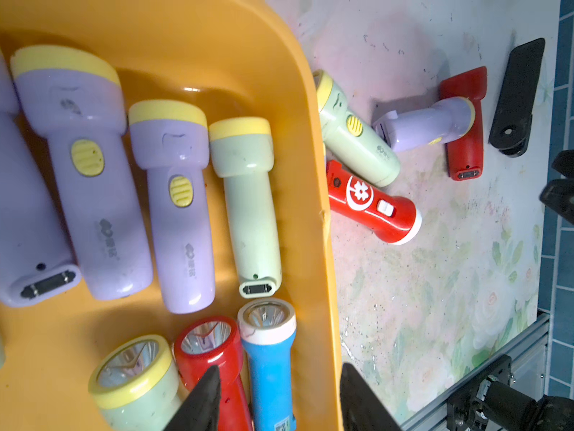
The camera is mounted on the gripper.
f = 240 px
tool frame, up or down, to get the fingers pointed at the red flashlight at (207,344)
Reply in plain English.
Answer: For pointing at the red flashlight at (207,344), the required vertical shift in the tool frame is down.
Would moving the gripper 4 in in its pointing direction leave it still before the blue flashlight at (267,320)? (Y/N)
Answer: N.
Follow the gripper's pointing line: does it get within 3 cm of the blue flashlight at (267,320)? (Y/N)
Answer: N.
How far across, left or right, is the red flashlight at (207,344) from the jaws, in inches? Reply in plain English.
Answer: Compared with the fingertips, the red flashlight at (207,344) sits off to the side by 2.0 in left.
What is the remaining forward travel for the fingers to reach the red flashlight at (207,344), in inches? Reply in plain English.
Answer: For the fingertips to be even with the red flashlight at (207,344), the arm must advance 2.1 in.
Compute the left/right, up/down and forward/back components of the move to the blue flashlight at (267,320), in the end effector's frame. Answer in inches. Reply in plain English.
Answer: The fingertips will meet the blue flashlight at (267,320) after a gripper-frame move of 0.4 in left, 2.1 in down and 2.9 in forward.
